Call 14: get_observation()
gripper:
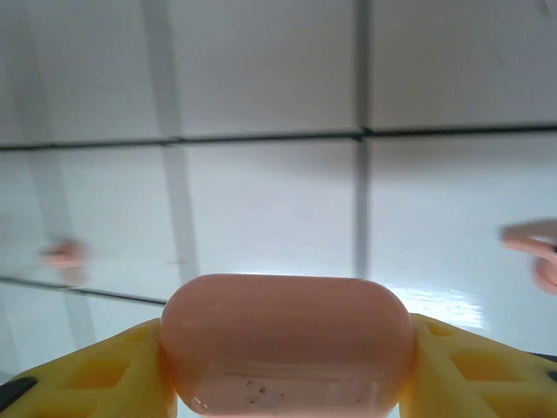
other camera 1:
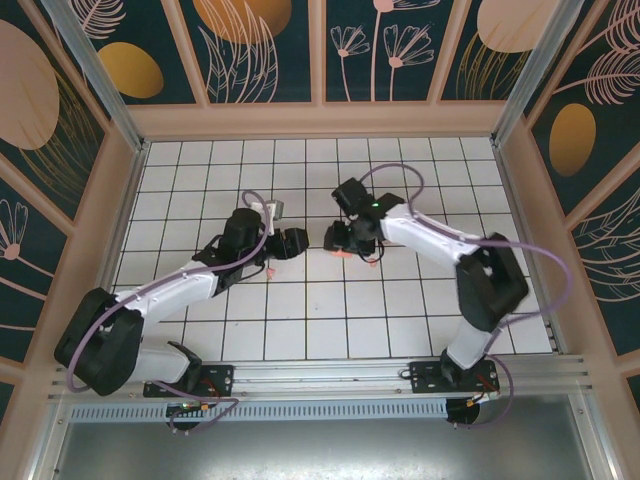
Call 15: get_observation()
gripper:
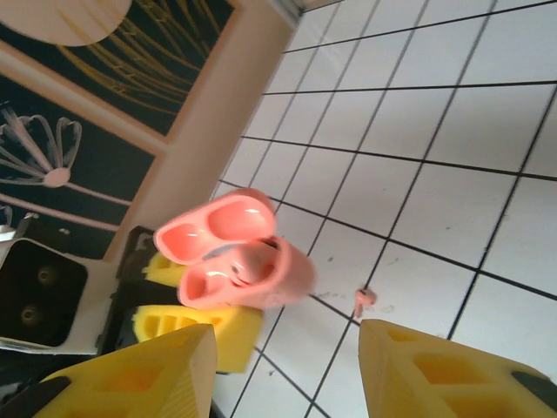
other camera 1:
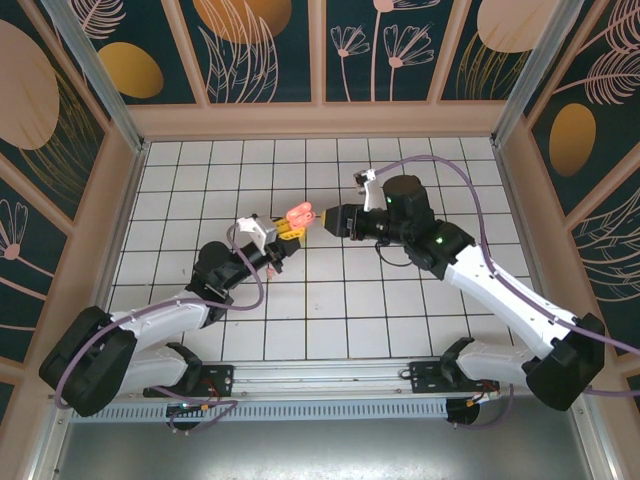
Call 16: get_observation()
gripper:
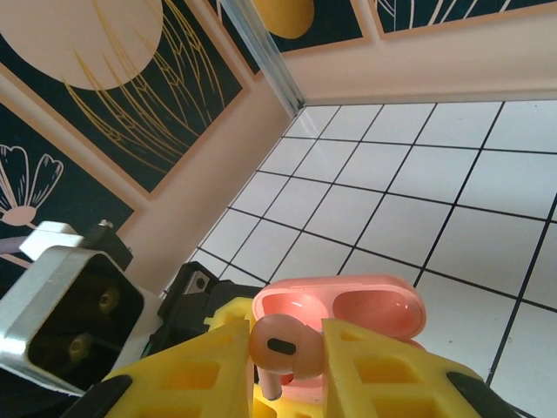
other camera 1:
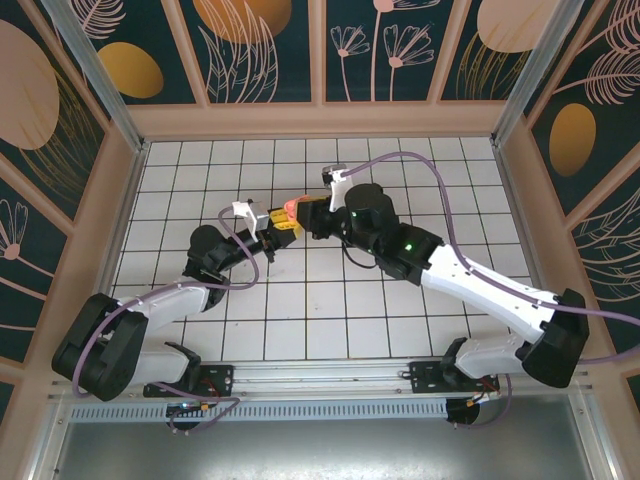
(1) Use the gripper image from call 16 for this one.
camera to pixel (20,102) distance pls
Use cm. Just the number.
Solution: 50.3
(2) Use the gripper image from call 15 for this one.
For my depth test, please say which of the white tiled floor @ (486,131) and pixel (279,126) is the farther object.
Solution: pixel (279,126)
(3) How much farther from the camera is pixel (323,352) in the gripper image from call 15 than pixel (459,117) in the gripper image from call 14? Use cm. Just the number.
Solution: 25.4
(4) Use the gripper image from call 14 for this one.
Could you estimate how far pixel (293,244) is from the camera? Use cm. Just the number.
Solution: 17.8
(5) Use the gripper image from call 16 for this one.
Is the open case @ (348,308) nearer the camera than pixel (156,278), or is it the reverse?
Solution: open case @ (348,308)
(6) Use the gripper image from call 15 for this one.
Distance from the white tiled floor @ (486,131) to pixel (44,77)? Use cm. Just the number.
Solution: 64.6
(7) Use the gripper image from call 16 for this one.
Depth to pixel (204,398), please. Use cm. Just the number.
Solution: 5.7
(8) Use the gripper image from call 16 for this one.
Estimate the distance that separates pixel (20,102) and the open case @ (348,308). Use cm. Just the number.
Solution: 59.3
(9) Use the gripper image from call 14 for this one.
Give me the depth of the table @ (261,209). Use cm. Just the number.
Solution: 17.9
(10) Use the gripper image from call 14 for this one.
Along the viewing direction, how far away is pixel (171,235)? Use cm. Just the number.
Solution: 20.2
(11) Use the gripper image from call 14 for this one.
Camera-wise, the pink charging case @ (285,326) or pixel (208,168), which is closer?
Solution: pink charging case @ (285,326)
